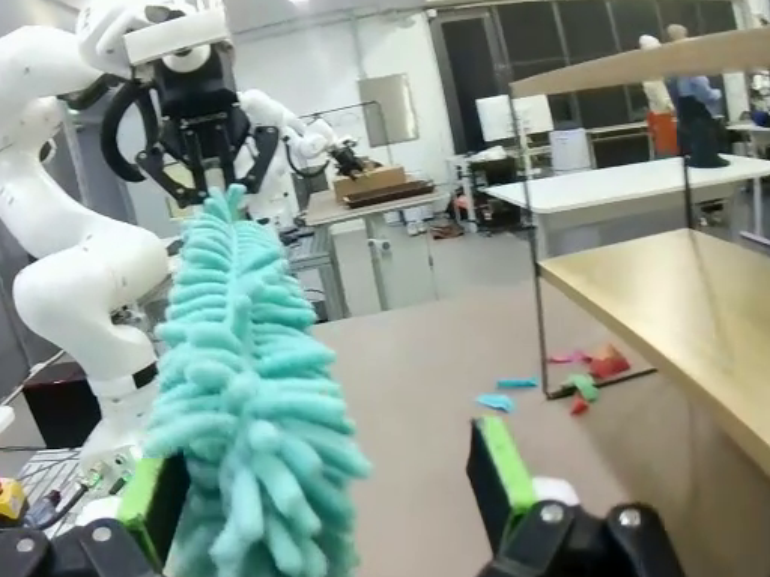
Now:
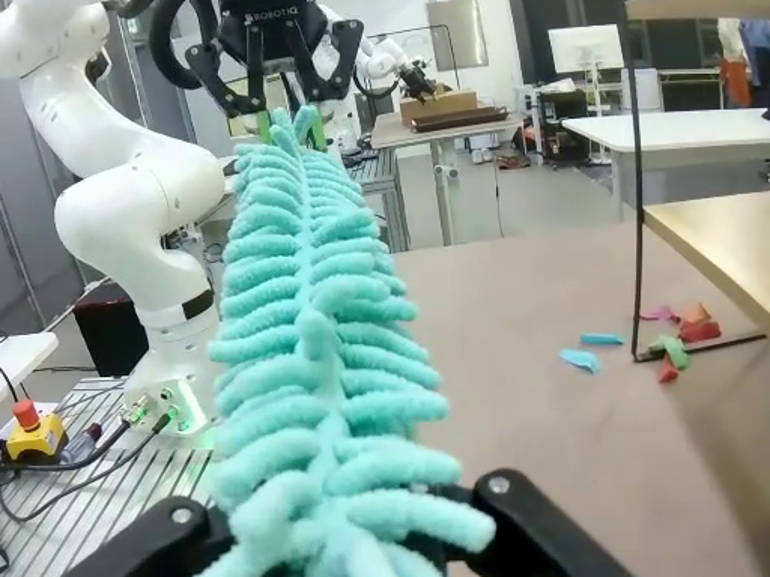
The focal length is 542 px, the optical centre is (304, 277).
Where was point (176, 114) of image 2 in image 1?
[116, 196]
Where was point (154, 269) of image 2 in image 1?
[105, 342]
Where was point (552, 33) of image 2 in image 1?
[480, 103]
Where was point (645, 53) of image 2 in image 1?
[575, 113]
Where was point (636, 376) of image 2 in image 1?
[549, 411]
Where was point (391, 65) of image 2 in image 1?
[323, 145]
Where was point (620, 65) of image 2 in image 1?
[549, 128]
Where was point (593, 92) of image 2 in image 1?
[523, 157]
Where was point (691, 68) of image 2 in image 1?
[619, 124]
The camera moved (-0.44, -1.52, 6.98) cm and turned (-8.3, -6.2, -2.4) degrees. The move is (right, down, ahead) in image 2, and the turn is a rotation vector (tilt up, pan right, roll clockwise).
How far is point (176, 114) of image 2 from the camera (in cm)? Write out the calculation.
Same point in image 1: (116, 196)
Lens distortion: too large to triangulate
Estimated depth ≈ 593.2 cm
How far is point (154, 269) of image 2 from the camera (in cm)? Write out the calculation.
Same point in image 1: (105, 342)
Lens distortion: too large to triangulate
Estimated depth ≈ 69.6 cm
